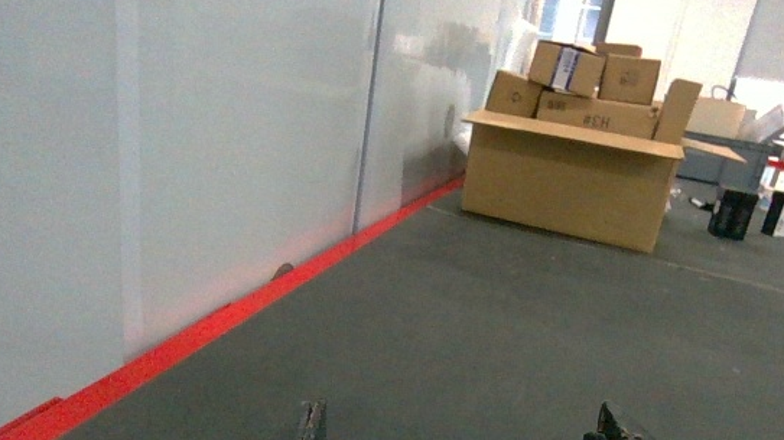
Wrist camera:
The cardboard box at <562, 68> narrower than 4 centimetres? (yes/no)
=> no
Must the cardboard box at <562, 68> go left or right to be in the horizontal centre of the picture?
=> left
